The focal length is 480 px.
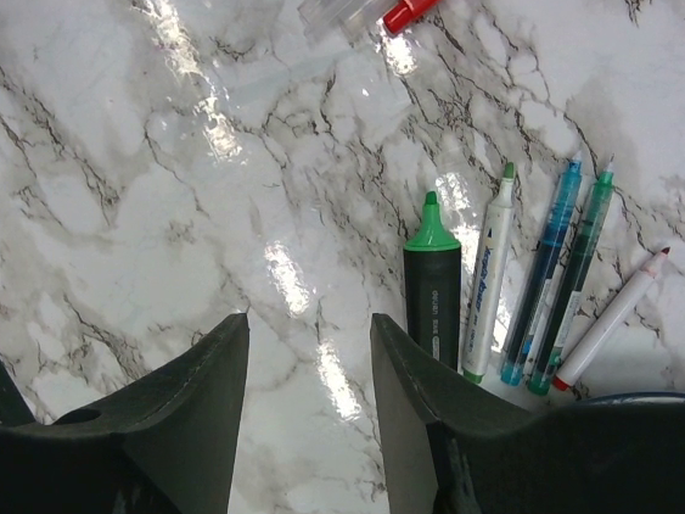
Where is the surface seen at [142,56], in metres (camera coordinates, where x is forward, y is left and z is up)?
(0.228, 0.097, 0.097)

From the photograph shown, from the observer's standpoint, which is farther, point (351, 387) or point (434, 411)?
point (351, 387)

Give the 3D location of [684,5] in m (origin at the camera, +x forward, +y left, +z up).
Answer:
(0.207, -0.146, 0.107)

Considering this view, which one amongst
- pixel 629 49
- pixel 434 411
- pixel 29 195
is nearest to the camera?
pixel 434 411

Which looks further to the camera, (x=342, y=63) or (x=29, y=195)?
(x=29, y=195)

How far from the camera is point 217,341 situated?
0.117 meters

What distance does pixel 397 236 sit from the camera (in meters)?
0.241

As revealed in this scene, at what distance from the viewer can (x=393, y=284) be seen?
0.812 ft

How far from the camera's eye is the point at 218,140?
9.26 inches

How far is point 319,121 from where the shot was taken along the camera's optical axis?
230 millimetres

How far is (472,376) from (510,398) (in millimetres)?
31

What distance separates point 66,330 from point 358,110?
205 mm

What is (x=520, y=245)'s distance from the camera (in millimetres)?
238

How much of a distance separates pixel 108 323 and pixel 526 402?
0.235m

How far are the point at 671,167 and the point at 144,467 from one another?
9.84 inches

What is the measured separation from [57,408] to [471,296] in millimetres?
252

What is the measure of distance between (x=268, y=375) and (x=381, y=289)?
0.266ft

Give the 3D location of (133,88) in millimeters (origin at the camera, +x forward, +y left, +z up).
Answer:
(232, 103, 83)

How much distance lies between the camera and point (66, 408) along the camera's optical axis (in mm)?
282

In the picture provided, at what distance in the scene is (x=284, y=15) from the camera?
21.9 centimetres

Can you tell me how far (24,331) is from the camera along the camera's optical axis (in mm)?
270

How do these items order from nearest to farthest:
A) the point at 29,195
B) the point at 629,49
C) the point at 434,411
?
the point at 434,411 → the point at 629,49 → the point at 29,195

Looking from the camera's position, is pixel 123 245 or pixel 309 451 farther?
pixel 309 451
